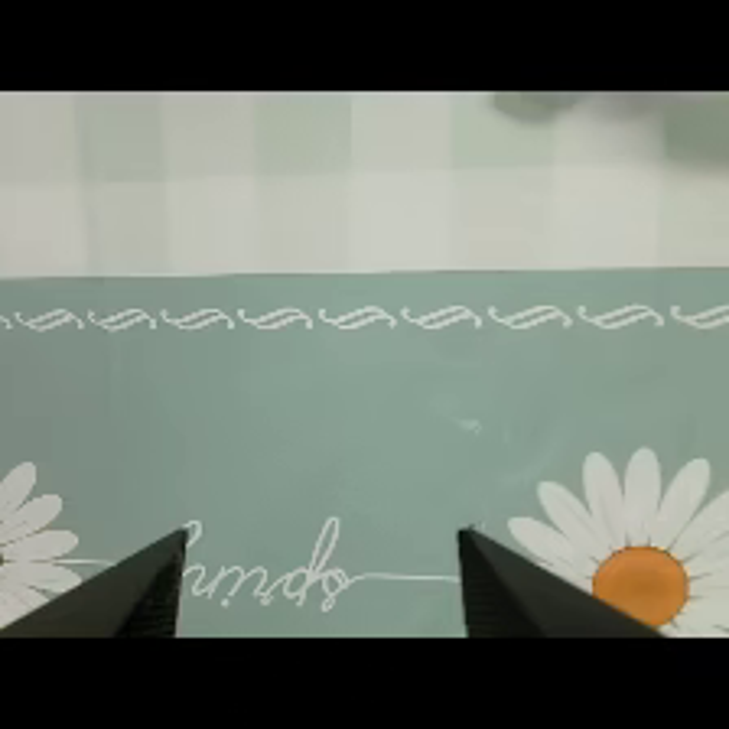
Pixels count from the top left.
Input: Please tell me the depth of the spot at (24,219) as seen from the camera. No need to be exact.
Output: Relative to the camera, the spot at (24,219) sits at a depth of 34 centimetres.
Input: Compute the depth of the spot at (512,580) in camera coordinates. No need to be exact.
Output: Looking through the camera, the spot at (512,580) is about 16 centimetres away.
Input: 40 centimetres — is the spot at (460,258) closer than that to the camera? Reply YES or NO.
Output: YES.
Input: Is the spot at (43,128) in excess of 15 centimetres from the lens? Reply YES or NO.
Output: YES.
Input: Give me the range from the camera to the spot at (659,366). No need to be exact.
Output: From where the picture was taken, the spot at (659,366) is about 31 centimetres away.
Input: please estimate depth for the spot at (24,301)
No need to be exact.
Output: From where the picture was taken, the spot at (24,301) is about 35 centimetres away.
